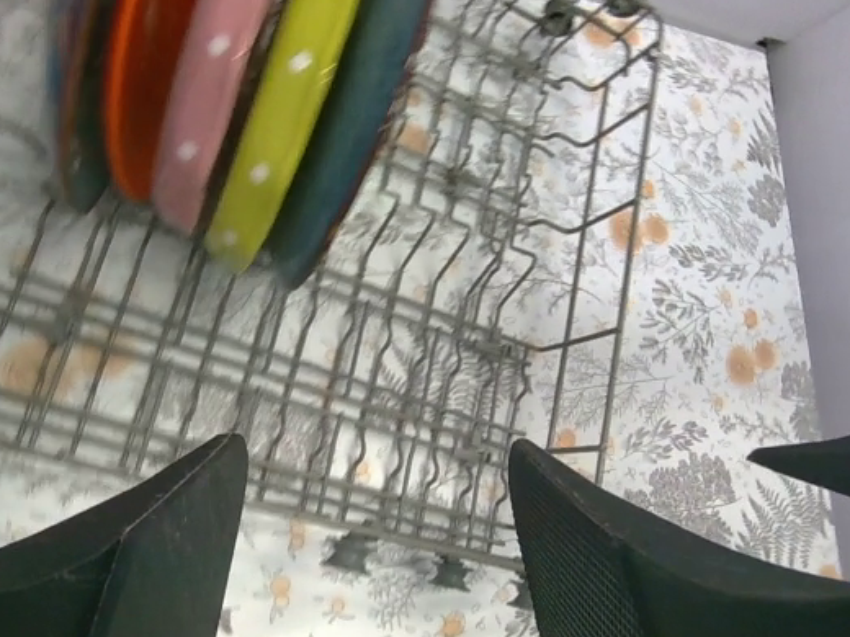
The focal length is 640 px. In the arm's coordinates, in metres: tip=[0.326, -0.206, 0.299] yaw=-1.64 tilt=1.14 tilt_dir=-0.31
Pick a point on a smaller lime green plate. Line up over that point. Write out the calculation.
Smaller lime green plate: pixel (322, 2)
Spot straight below the gripper: (169, 484)
Error right in the image ≈ 0.017 m
Error up in the image ≈ 0.196 m
Image right, in the arm's axes = (cos(yaw), sin(yaw)) = (cos(-1.64), sin(-1.64)) = (-0.069, -0.998)
Image up, in the arm's axes = (-sin(yaw), cos(yaw)) = (0.998, -0.069)
Move = error right × image right + error up × image up = 0.017 × (-0.069, -0.998) + 0.196 × (0.998, -0.069) = (0.194, -0.030) m
New position = tip + move = (0.326, -0.206) + (0.194, -0.030) = (0.520, -0.236) m
Length of the move = √(0.194² + (-0.030)²) = 0.196 m
Lined up before moving (within 0.02 m)? 0.196 ≥ 0.02, so no
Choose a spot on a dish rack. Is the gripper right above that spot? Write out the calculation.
Dish rack: pixel (450, 335)
Spot straight below the gripper: (169, 484)
Error right in the image ≈ 0.193 m
Error up in the image ≈ 0.116 m
Image right, in the arm's axes = (cos(yaw), sin(yaw)) = (cos(-1.64), sin(-1.64)) = (-0.069, -0.998)
Image up, in the arm's axes = (-sin(yaw), cos(yaw)) = (0.998, -0.069)
Move = error right × image right + error up × image up = 0.193 × (-0.069, -0.998) + 0.116 × (0.998, -0.069) = (0.102, -0.201) m
New position = tip + move = (0.326, -0.206) + (0.102, -0.201) = (0.428, -0.407) m
Length of the move = √(0.102² + (-0.201)²) = 0.225 m
Lined up (within 0.02 m)? 0.225 ≥ 0.02, so no
